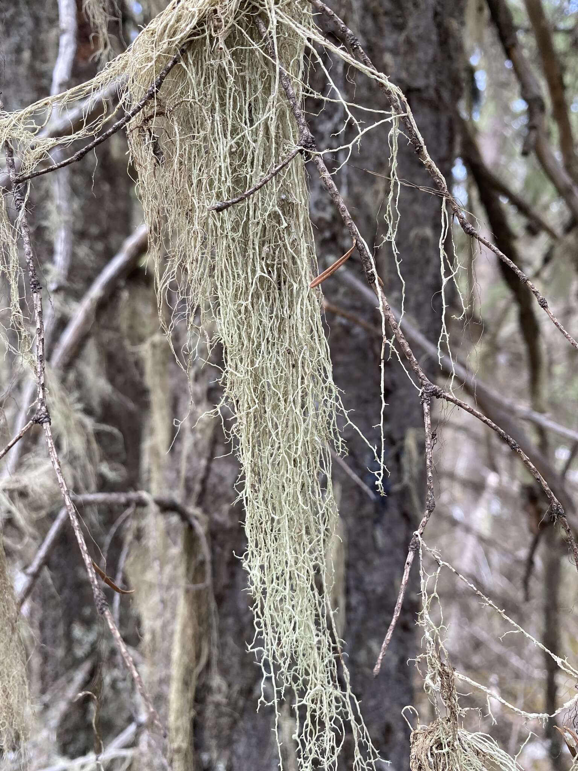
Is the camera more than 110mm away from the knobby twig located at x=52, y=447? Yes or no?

yes

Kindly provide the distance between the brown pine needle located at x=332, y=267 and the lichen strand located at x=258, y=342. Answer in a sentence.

It's about 36mm.

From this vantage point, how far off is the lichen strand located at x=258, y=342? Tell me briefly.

About 286mm.

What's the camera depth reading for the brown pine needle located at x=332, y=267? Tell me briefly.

290mm or so.

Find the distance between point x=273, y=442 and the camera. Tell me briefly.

Around 291mm.

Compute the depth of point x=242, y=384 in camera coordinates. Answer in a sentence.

The depth is 284mm.

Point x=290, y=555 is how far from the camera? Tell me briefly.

288mm.

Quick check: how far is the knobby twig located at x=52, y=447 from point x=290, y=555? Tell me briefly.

Around 88mm, point to point.

